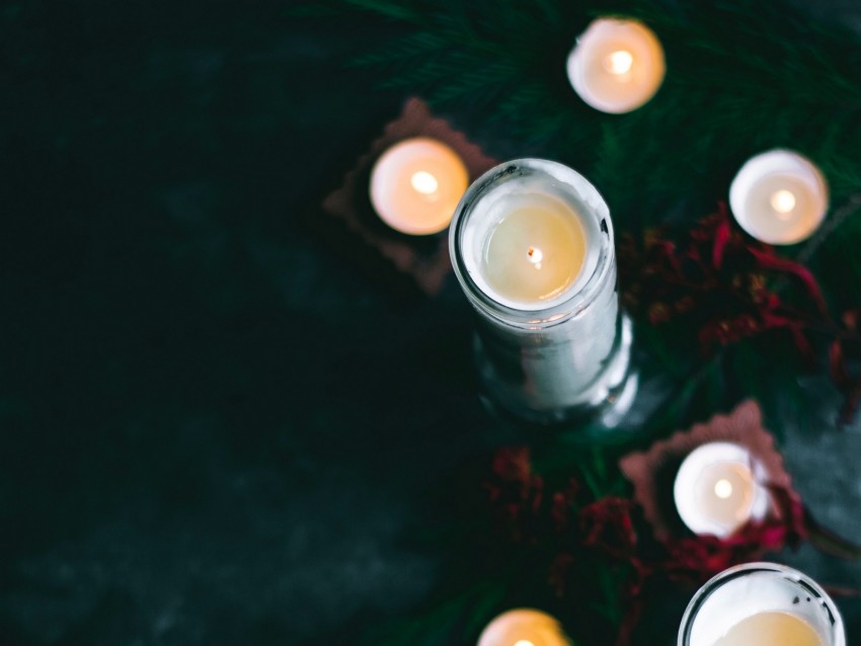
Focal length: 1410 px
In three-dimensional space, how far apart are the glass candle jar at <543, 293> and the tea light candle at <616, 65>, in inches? 4.9 inches
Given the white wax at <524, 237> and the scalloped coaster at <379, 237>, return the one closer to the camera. The white wax
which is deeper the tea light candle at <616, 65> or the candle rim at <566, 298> The tea light candle
